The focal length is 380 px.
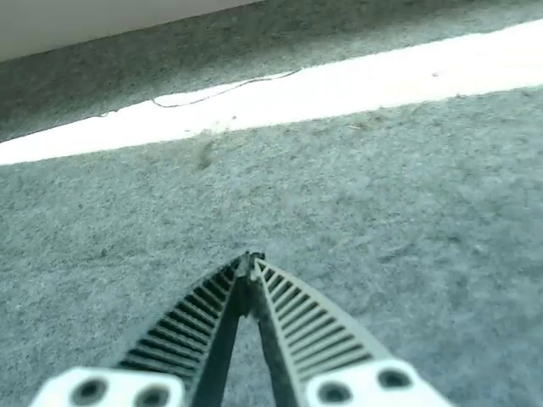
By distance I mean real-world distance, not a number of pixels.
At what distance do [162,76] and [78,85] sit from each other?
0.306ft

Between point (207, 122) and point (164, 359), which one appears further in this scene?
point (207, 122)

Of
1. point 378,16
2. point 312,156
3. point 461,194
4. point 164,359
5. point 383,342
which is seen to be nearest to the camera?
point 164,359

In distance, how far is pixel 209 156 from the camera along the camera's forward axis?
0.292 m

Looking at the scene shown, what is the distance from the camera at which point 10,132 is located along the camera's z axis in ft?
1.198

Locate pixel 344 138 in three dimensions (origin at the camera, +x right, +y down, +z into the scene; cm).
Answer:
(5.2, -4.6, 27.6)

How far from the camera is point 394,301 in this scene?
0.665 ft

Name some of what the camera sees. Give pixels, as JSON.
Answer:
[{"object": "thin wire", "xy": [221, 93]}]

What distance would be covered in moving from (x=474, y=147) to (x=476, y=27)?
5.26 inches

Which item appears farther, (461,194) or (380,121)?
(380,121)

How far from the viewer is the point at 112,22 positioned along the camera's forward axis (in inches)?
16.73

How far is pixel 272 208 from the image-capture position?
253 mm

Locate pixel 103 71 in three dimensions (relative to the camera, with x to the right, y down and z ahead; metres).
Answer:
(-0.172, -0.134, 0.393)

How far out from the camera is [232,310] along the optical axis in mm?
105

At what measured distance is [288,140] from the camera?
286 millimetres

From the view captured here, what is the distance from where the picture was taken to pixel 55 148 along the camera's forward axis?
337mm

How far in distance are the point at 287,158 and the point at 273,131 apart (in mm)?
32

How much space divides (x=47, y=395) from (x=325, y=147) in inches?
9.18
